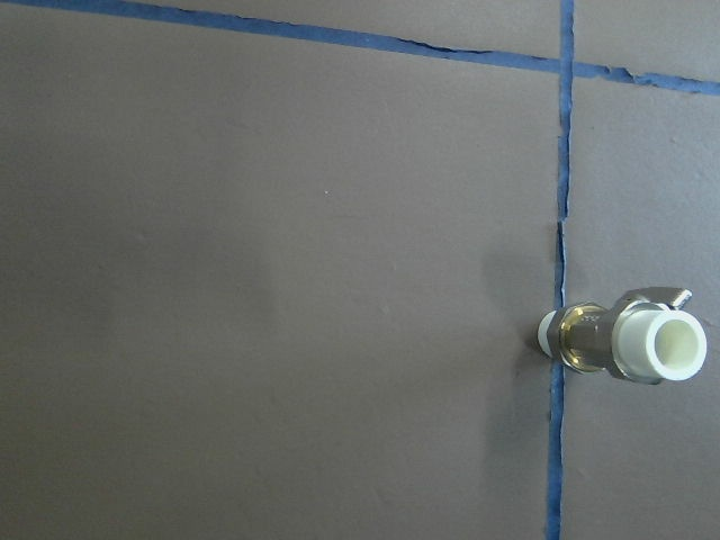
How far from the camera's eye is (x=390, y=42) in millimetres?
335

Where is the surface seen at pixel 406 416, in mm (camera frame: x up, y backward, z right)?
(-87, -318, 28)

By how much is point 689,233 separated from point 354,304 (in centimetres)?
23.4

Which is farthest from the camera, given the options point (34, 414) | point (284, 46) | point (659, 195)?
point (659, 195)

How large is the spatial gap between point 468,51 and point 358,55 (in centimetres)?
7.3

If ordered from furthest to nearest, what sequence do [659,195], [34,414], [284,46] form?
1. [659,195]
2. [284,46]
3. [34,414]

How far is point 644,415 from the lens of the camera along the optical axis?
340mm

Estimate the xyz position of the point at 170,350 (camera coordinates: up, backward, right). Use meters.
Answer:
(-0.045, -0.301, -0.109)

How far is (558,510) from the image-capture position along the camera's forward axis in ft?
1.072

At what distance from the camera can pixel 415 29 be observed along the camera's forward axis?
338mm

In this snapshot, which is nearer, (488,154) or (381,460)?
(381,460)

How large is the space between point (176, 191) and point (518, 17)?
0.250m

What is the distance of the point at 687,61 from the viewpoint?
36.6 cm

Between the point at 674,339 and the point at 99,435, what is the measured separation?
30.5 cm

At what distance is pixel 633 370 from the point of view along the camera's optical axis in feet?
0.808

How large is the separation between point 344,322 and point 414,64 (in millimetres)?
171

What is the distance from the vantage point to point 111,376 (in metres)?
0.296

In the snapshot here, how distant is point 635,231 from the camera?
34.9 cm

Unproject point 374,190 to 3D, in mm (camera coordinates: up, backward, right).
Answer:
(51, -326, 8)

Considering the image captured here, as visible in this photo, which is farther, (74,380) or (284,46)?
(284,46)

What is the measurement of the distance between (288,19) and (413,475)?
0.954 feet

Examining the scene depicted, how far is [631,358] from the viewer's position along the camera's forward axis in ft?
0.804

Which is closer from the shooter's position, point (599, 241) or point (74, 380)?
point (74, 380)
